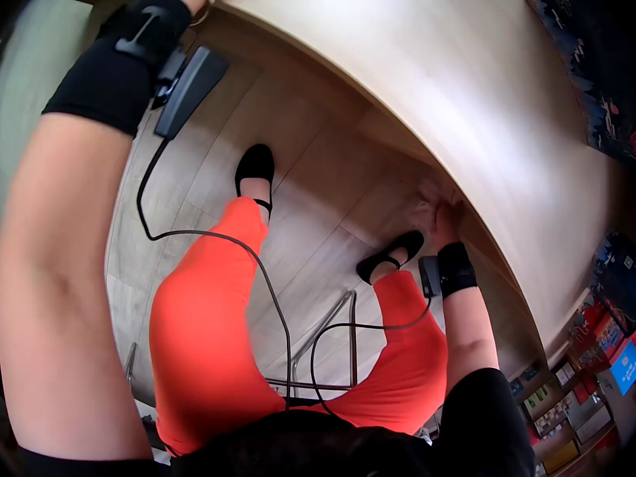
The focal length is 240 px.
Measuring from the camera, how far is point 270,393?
0.976 ft

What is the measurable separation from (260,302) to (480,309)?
0.676 meters

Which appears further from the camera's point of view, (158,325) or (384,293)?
(384,293)

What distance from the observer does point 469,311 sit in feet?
1.042

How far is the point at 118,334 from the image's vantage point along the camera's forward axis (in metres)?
0.812

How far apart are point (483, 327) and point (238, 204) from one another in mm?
478

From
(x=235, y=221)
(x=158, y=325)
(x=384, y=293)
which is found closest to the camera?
(x=158, y=325)

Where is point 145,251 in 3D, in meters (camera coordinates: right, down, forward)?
(-0.544, 0.038, 0.631)

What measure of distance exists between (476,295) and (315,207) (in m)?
0.458

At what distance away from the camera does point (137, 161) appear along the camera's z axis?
0.491 m

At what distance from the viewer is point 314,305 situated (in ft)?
2.690

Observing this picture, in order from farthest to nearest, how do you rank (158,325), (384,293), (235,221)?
(384,293) > (235,221) > (158,325)

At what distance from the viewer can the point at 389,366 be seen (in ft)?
1.393

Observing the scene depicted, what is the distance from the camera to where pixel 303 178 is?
61.2 cm

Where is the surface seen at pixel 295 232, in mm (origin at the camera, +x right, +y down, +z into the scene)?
(-62, -18, 674)

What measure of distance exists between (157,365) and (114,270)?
697mm

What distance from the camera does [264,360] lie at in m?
0.950

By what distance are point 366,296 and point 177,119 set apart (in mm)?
847

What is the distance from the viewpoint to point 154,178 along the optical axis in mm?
528

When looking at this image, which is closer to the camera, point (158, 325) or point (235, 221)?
point (158, 325)

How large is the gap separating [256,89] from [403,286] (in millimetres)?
579

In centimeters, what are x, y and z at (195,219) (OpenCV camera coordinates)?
(-34.0, -5.3, 61.5)
